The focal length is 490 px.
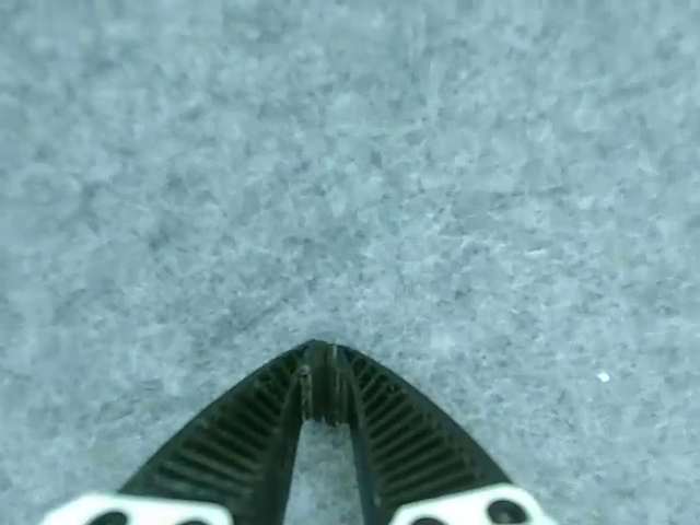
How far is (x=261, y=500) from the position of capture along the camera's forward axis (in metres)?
0.078

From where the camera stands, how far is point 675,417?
0.118 meters

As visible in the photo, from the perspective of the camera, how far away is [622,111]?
0.100 meters

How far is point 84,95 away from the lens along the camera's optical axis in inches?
3.96

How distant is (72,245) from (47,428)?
4.9cm

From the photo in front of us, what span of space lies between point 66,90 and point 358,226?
66mm

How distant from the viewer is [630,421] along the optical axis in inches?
4.66

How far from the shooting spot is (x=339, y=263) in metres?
0.110

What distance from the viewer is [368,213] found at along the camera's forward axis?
10.6 cm

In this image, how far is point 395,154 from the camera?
0.103 meters

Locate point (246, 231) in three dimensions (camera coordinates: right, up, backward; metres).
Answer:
(-0.025, 0.007, -0.107)

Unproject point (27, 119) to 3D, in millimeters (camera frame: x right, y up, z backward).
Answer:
(-69, 30, -102)

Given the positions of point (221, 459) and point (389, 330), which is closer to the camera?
point (221, 459)

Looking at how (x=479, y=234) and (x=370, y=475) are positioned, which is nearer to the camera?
(x=370, y=475)

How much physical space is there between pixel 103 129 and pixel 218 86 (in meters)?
0.026

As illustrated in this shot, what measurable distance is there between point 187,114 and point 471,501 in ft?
0.292

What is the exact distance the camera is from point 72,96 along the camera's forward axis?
0.101 metres

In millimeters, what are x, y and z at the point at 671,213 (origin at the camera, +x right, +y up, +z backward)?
(65, 10, -105)

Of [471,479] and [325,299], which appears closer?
[471,479]

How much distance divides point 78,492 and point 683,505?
0.510 feet

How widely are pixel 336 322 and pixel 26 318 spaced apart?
7.1 centimetres
